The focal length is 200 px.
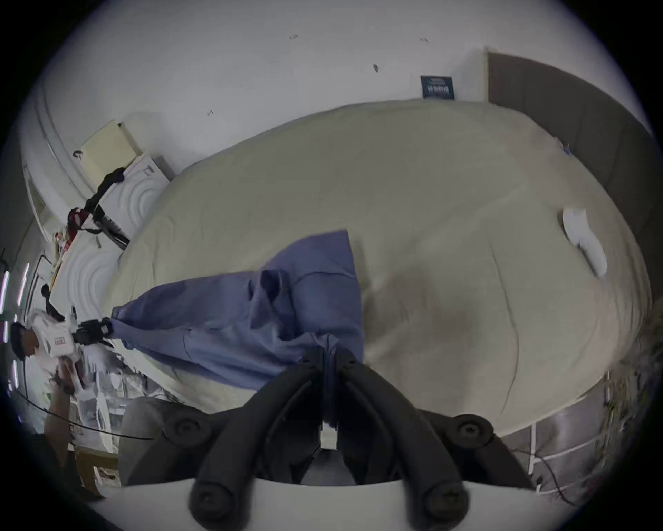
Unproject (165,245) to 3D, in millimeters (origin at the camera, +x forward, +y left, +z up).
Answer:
(455, 502, 61)

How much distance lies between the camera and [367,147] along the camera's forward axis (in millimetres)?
415

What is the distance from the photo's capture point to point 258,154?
0.612 meters

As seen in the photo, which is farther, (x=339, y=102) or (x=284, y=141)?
(x=339, y=102)

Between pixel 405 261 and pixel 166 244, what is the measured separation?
2.103 ft

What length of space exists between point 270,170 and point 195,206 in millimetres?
293

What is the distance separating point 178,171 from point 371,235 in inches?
68.55

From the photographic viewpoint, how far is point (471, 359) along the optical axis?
15.3 cm

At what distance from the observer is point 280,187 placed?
41.0cm

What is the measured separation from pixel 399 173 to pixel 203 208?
1.738ft

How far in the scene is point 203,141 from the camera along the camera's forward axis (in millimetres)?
981

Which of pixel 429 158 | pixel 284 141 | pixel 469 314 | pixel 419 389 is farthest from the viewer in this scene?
pixel 284 141

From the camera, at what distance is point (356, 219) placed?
0.966 feet

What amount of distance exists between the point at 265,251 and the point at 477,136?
586mm

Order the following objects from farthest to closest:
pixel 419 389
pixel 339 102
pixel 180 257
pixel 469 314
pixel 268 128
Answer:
pixel 268 128
pixel 339 102
pixel 180 257
pixel 469 314
pixel 419 389

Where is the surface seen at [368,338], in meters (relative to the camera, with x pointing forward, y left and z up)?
(0.199, -0.040, -0.078)

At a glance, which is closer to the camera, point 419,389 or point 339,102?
point 419,389

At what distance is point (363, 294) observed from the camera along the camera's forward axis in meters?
0.228

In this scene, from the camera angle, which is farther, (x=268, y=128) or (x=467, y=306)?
(x=268, y=128)

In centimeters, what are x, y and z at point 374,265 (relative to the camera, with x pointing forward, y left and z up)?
(24.4, -5.4, 0.1)

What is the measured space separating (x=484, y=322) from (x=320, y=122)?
32.66 inches

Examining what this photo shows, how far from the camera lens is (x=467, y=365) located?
0.498ft

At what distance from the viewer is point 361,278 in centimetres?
24.0
